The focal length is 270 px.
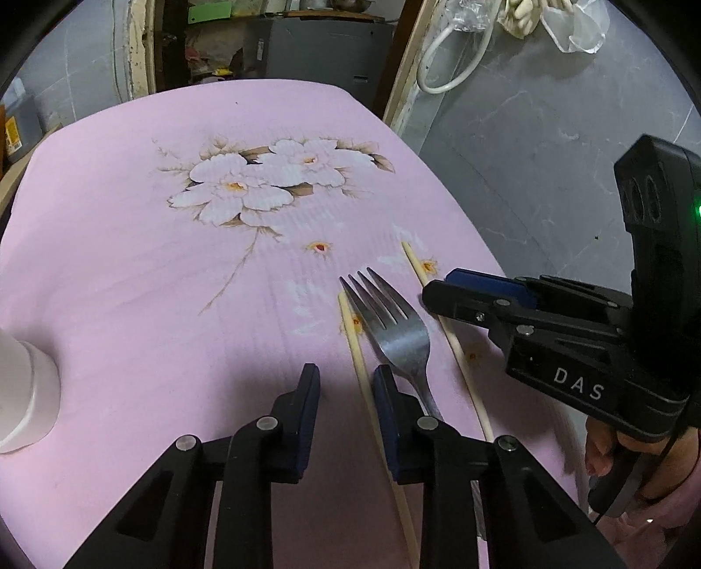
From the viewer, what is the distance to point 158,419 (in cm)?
9.4

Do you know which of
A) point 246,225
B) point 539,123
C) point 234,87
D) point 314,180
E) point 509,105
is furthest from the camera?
point 509,105

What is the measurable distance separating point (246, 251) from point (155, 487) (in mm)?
129

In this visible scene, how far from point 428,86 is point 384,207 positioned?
2.237 ft

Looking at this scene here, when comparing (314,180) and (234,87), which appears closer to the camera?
(314,180)

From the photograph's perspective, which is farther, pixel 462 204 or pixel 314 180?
pixel 462 204

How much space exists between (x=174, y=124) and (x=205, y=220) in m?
0.185

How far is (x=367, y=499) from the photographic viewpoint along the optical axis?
0.096m

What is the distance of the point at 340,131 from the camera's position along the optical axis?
0.243m

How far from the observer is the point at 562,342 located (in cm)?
7.3

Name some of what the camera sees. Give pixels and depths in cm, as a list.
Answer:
- silver metal fork [394,328]: 12.8 cm

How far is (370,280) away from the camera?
149mm

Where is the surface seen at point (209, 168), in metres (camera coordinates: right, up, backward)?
(-0.115, 0.114, -0.184)

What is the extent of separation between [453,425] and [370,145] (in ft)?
0.827

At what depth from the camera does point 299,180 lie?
191mm

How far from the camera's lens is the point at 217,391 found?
4.22 inches

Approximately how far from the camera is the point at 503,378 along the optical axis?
13.8 cm

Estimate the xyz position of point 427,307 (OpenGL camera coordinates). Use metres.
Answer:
(0.045, -0.002, -0.145)
